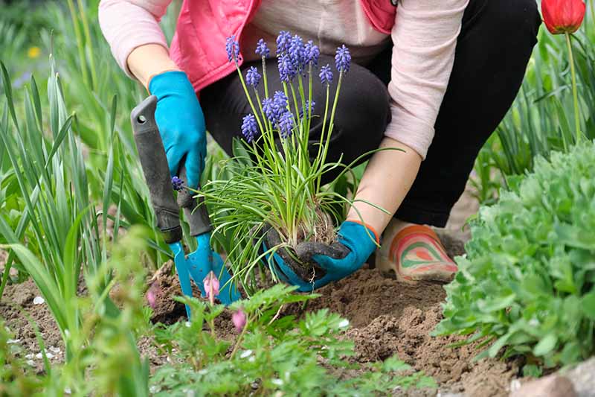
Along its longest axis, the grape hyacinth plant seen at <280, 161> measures 31 cm.
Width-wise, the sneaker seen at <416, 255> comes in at 11 cm.
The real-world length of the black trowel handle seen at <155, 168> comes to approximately 16 cm.
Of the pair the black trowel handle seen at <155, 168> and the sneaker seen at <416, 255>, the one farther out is the sneaker.
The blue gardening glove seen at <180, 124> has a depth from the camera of 128 cm.
